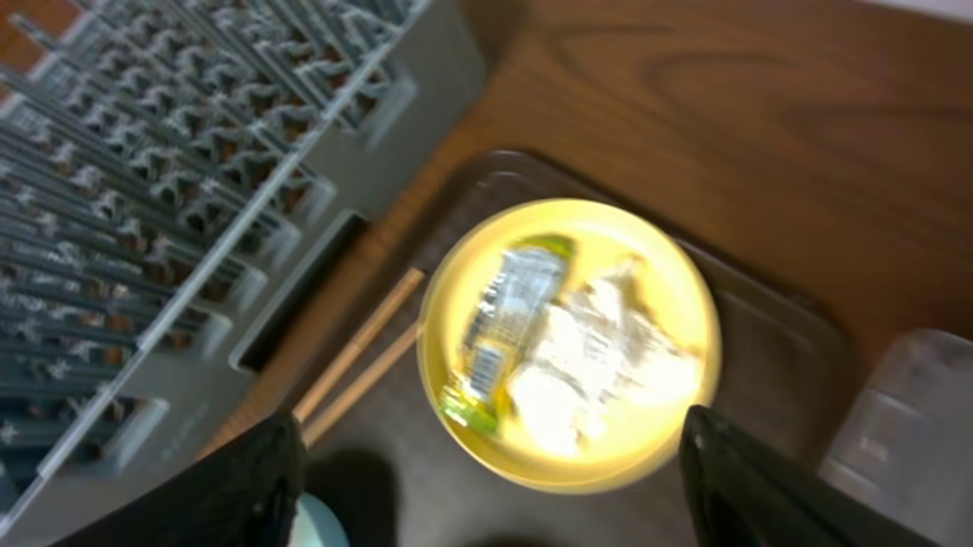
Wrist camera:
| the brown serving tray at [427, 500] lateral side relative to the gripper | Left |
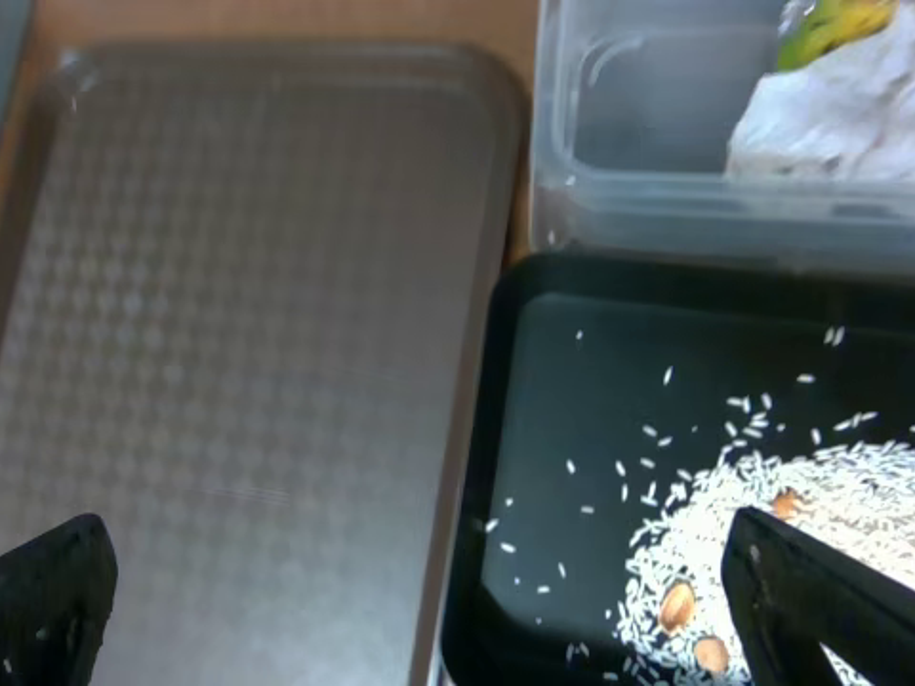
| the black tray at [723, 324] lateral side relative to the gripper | Right |
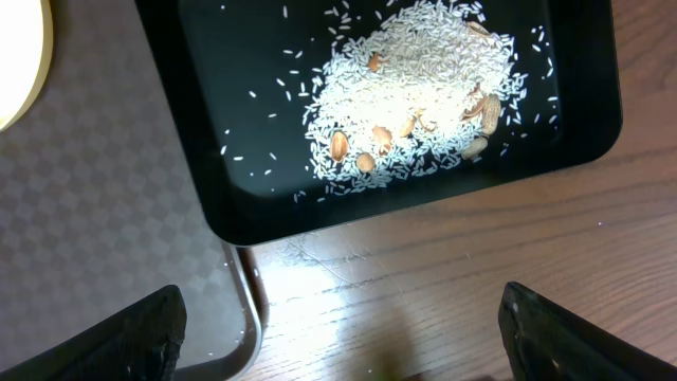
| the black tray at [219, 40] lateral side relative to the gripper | Left |
